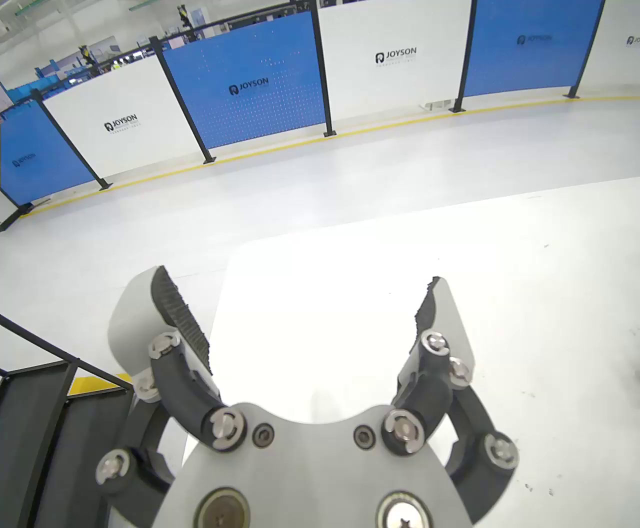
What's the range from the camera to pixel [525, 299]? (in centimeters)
32.7 cm
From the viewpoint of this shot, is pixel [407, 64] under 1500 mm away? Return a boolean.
false
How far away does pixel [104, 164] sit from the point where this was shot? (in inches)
105.6 in
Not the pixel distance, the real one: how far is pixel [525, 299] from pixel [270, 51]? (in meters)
2.792 m
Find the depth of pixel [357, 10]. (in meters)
1.852 m
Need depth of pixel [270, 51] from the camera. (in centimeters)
209.5 cm
